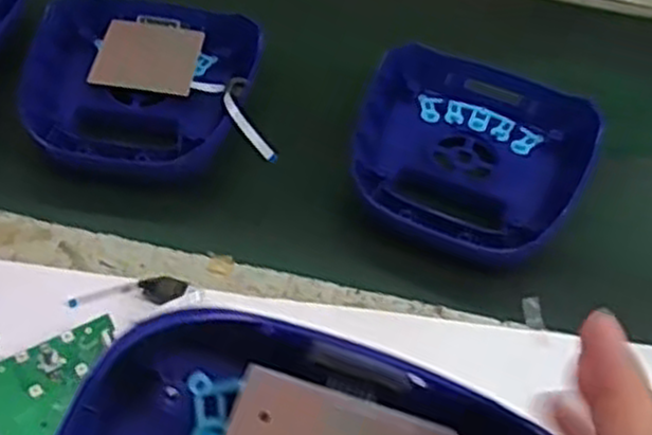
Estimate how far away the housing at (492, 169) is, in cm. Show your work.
Edge pixels: (357, 118), (581, 194)
True size ≈ 16.7 cm
Apparent size = sqrt((581 - 357)^2 + (194 - 118)^2) = 237 px
Focal length ≈ 810 px
Distance from the camera = focal length * true size / apparent size = 810 * 16.7 / 237 = 57.1 cm
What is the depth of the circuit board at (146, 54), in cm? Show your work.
Edge pixels: (98, 50), (196, 63)
True size ≈ 7.7 cm
Apparent size = sqrt((196 - 98)^2 + (63 - 50)^2) = 99 px
Distance from the camera = focal length * true size / apparent size = 810 * 7.7 / 99 = 63.0 cm
